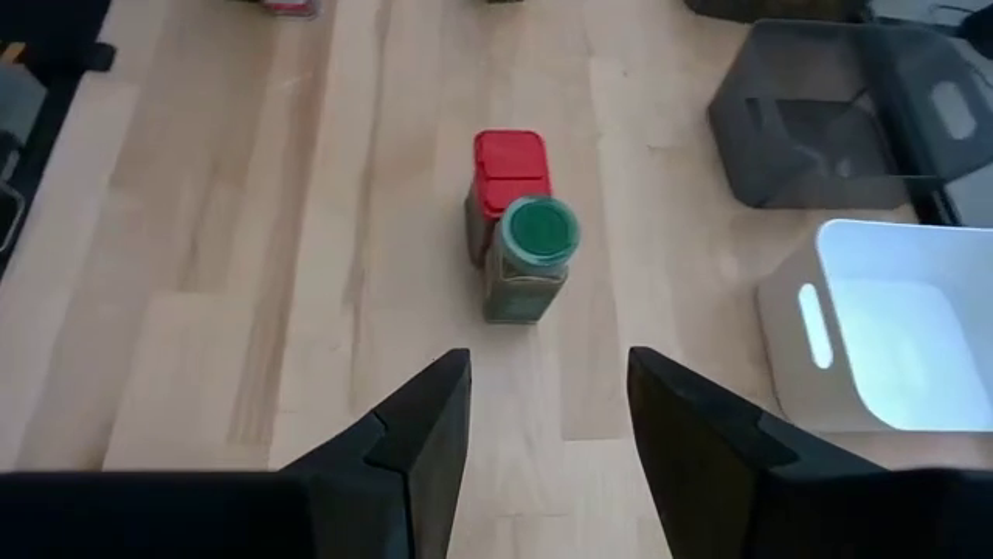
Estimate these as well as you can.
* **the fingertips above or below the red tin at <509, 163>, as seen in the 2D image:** Below.
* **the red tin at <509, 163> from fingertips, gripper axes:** 0.4 cm left, 1.4 cm up, 22.9 cm forward.
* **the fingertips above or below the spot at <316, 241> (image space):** Below.
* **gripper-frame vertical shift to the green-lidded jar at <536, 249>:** 2.3 cm down.
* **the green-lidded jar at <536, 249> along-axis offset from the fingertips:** 16.5 cm.
